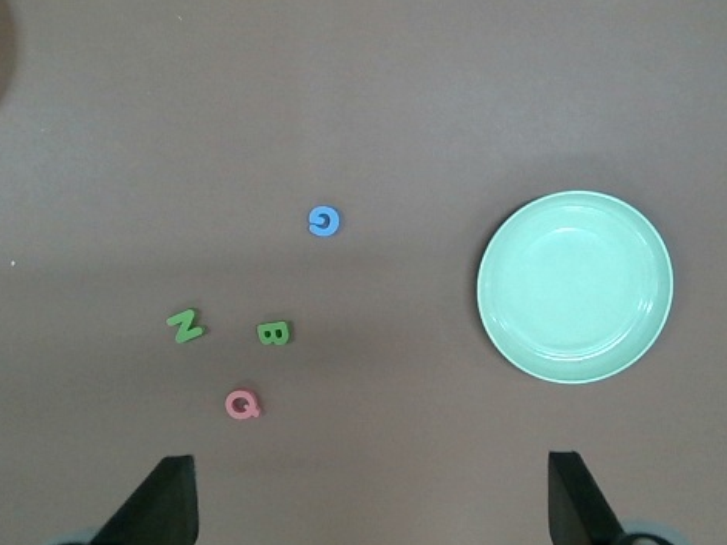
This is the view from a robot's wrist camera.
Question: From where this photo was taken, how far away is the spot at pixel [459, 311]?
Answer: 62.3 cm

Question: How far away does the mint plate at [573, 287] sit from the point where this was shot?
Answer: 60.4 cm

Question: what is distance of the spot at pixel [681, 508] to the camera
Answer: 63.4 cm

